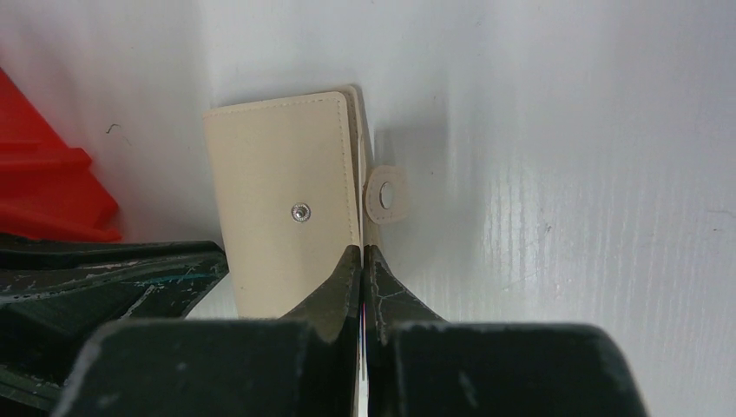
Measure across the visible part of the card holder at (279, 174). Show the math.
Physical span ≈ 8.8 cm
Edges: (220, 217), (404, 185)
Span in pixels = √((404 − 220)² + (217 − 185)²) = 187 px
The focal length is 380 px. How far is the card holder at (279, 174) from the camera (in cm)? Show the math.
Depth = focal length × physical span / span in pixels = 380 × 8.8 / 187 = 17.9 cm
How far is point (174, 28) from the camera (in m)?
0.190
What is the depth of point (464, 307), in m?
0.177
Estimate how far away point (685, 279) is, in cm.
15.2
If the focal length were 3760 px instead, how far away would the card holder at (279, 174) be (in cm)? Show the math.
Depth = focal length × physical span / span in pixels = 3760 × 8.8 / 187 = 176.9 cm
